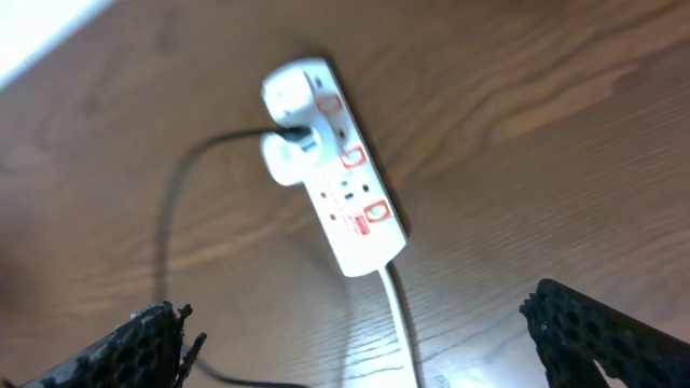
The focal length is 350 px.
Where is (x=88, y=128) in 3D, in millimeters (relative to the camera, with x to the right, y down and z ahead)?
(-326, -82, 447)

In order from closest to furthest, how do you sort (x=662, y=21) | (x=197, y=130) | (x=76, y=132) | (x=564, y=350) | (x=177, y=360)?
(x=564, y=350)
(x=177, y=360)
(x=662, y=21)
(x=197, y=130)
(x=76, y=132)

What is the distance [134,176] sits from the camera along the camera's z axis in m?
0.429

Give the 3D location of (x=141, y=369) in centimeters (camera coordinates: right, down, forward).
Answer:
(-4.7, 4.2, 8.2)

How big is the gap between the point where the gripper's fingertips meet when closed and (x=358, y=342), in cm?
28.6

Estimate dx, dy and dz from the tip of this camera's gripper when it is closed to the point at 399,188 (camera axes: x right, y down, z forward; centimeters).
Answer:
(5.6, -3.9, 24.6)

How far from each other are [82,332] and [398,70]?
526 mm

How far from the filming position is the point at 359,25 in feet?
1.128

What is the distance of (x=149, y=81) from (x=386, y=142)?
0.297 meters

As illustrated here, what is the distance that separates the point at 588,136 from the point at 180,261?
0.439 metres

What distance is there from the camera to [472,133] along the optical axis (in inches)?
12.64

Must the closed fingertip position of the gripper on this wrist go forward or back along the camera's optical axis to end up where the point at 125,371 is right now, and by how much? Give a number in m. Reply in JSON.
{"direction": "back", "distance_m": 0.019}

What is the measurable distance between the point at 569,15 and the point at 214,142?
366mm

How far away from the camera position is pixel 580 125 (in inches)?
11.70

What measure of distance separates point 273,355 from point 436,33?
0.371 m

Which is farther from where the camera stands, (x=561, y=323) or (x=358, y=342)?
(x=358, y=342)

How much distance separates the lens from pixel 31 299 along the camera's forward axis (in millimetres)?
495

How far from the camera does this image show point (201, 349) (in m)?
0.409

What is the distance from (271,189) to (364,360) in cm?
20.2

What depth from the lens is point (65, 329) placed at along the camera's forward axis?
478 mm

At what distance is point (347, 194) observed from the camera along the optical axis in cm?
32.6

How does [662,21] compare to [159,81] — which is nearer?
[662,21]

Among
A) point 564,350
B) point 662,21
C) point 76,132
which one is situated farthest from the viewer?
point 76,132

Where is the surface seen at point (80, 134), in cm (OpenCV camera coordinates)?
(-34.1, -7.6, 45.2)

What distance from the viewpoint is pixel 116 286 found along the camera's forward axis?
0.447m

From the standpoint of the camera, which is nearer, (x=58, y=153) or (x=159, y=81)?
(x=159, y=81)

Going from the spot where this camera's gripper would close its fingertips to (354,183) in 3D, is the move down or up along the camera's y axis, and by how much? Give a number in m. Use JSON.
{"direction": "up", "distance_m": 0.043}
